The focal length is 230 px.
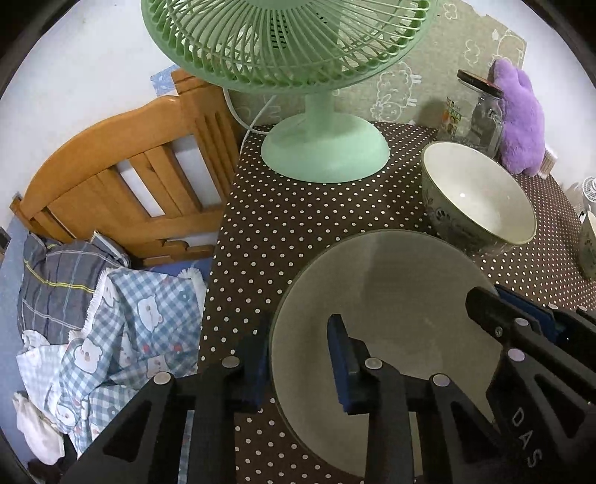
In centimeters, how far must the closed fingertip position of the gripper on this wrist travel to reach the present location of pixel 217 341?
7.7

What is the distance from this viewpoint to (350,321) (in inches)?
5.35

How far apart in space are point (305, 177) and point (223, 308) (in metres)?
0.163

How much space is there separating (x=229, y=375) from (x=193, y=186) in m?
0.463

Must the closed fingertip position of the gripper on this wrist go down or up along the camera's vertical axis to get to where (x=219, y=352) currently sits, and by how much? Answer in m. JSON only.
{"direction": "down", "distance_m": 0.037}

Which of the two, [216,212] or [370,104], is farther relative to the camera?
[216,212]

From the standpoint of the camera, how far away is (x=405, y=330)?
13.2 cm

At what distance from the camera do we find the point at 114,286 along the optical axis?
0.422 metres

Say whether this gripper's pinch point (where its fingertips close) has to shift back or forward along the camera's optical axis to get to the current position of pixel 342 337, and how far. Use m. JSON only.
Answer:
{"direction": "back", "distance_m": 0.036}

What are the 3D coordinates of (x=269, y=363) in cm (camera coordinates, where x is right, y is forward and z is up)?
(-1.3, 8.7, -4.3)

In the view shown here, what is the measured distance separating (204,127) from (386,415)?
39.4 cm

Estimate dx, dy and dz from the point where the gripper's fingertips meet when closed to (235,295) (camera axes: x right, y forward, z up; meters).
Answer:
(-0.053, 0.052, 0.005)

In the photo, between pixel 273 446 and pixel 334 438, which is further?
pixel 273 446

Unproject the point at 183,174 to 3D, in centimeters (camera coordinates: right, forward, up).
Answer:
(-23.8, 40.2, 17.4)

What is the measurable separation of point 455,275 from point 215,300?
0.176m

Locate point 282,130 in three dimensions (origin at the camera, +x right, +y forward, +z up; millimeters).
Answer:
(-24, 273, 173)

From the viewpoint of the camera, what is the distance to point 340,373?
0.254ft

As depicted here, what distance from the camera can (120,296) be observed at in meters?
0.433

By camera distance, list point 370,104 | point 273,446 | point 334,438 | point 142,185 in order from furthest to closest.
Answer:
point 142,185, point 370,104, point 273,446, point 334,438

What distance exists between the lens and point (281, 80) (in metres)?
0.135

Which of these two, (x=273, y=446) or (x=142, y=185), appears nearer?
(x=273, y=446)

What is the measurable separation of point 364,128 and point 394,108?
0.372 ft

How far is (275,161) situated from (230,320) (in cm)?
19.1

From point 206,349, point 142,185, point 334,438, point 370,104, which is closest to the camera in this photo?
point 334,438

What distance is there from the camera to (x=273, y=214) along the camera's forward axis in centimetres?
22.4

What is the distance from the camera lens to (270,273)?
0.625ft

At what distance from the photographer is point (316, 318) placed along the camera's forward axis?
118 millimetres
